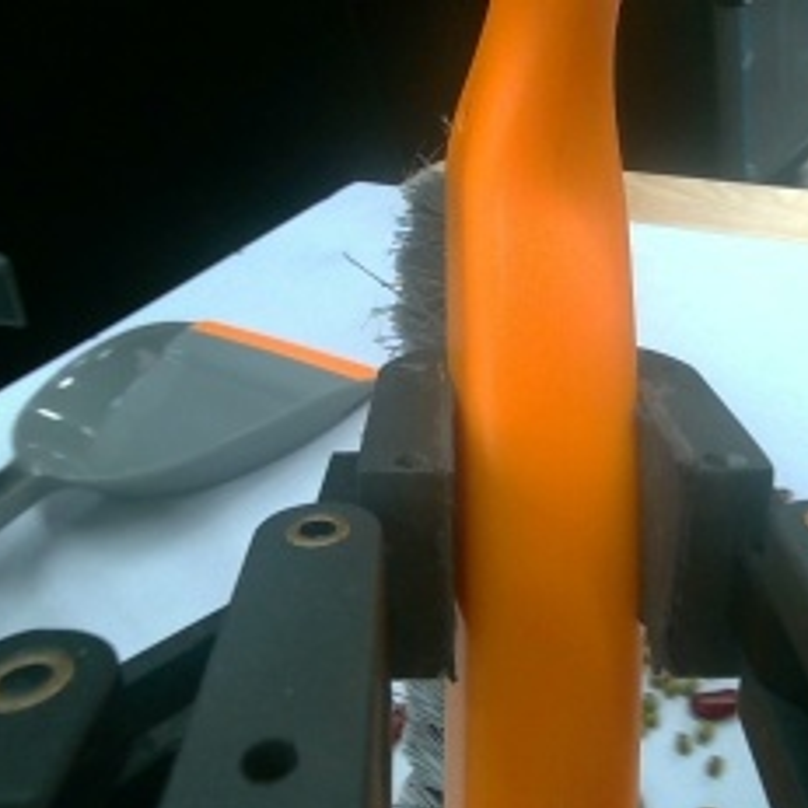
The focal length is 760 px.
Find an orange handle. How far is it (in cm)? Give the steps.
Location: (543, 690)
Opposite edges: (458, 419), (629, 420)
Size in pixels = sqrt((629 - 458)**2 + (420 - 419)**2) = 171 px
Real size ~ 1.9 cm
Distance from the camera = focal length * real size / size in pixels = 760 * 1.9 / 171 = 8.4 cm
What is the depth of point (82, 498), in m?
0.38
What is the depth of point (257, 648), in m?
0.06
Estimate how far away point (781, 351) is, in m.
0.34
